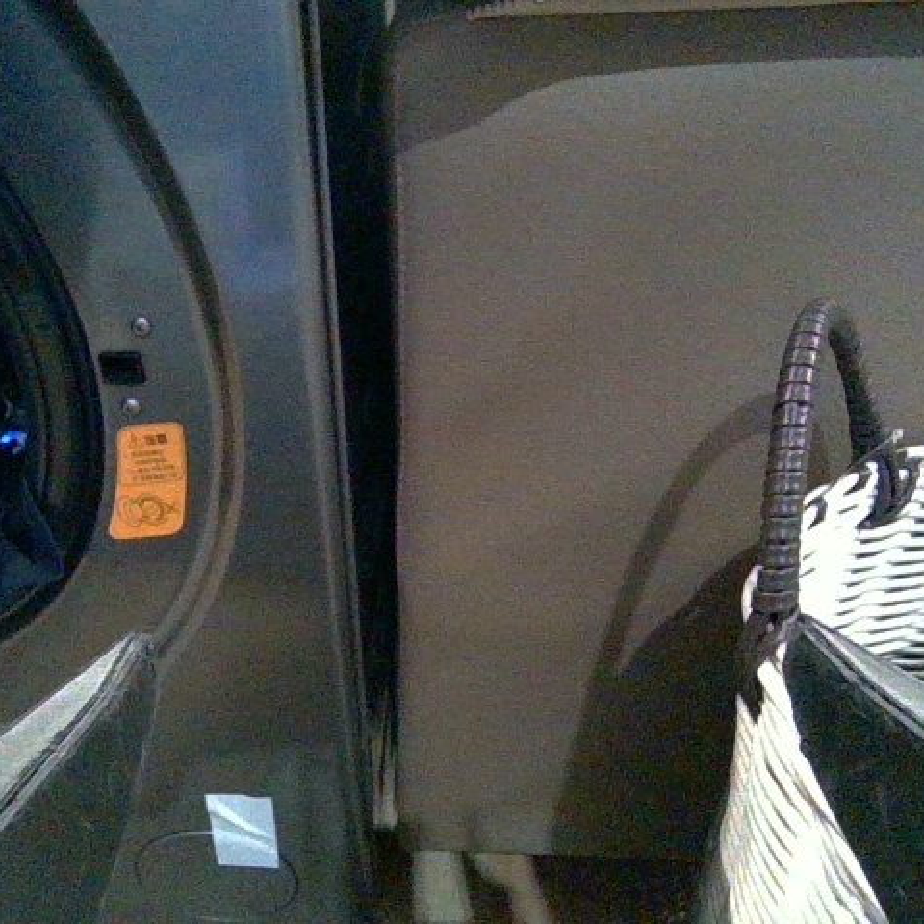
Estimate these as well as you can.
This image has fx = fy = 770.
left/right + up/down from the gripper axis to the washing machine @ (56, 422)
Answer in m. 0.158 metres to the left / 0.083 metres down
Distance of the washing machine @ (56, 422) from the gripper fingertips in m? Approx. 0.292 metres
